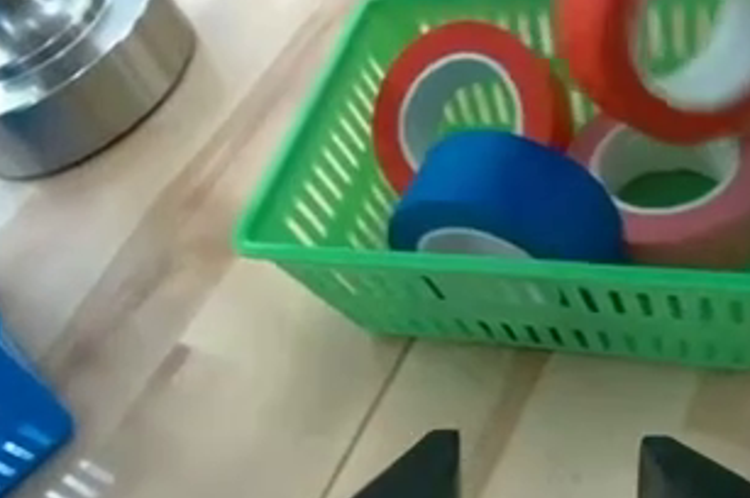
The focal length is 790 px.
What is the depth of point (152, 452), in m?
0.253
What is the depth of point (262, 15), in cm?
38.7
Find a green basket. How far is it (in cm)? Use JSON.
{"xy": [663, 313], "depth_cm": 19.1}
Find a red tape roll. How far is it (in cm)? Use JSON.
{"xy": [467, 54], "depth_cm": 24.2}
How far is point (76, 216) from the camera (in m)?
0.335
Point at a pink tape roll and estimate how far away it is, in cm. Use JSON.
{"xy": [707, 233], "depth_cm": 21.4}
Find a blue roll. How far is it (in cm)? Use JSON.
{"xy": [502, 201], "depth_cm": 19.6}
